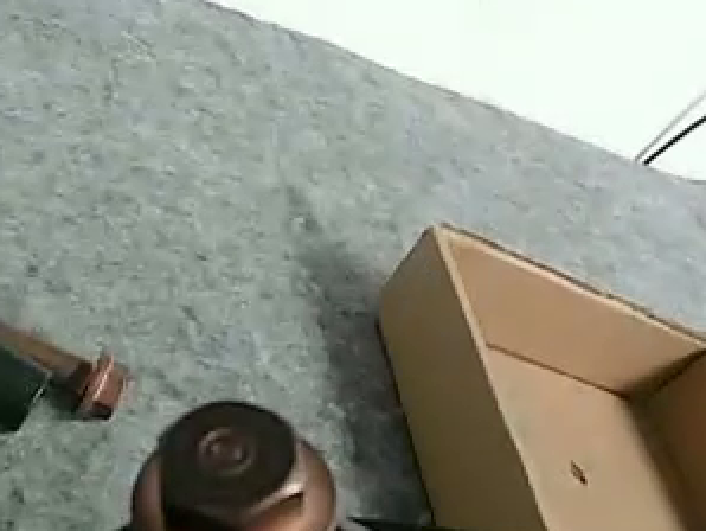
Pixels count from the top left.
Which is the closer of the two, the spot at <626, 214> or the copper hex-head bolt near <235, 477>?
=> The copper hex-head bolt near <235, 477>
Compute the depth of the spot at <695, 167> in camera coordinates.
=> Roughly 71.8cm
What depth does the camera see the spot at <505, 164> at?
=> Roughly 56.4cm
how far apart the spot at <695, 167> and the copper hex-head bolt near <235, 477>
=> Roughly 65.5cm
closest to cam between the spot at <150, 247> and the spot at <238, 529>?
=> The spot at <238, 529>
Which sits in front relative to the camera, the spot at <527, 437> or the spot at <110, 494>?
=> The spot at <110, 494>
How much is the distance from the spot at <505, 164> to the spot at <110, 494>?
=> Roughly 35.4cm
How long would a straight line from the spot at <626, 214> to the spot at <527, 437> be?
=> Roughly 24.6cm
